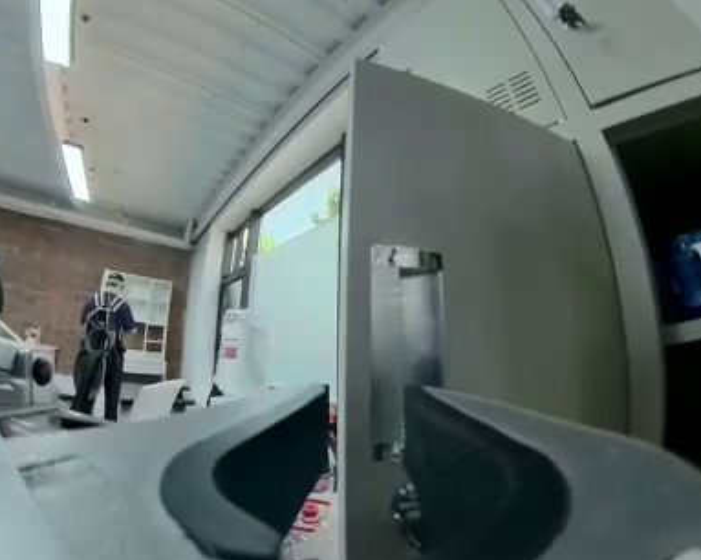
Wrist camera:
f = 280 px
* **nearer of the open grey locker door at (484, 253) and the metal latch plate at (399, 346):** metal latch plate
* **lens-to-spot at pixel (617, 255) distance (m):** 0.20
* **the metal latch plate at (399, 346) / the open grey locker door at (484, 253) distance (m):** 0.08
* **camera-to-spot at pixel (460, 50) distance (m):** 0.36
* **the spot at pixel (163, 43) observed depth (m):** 1.28
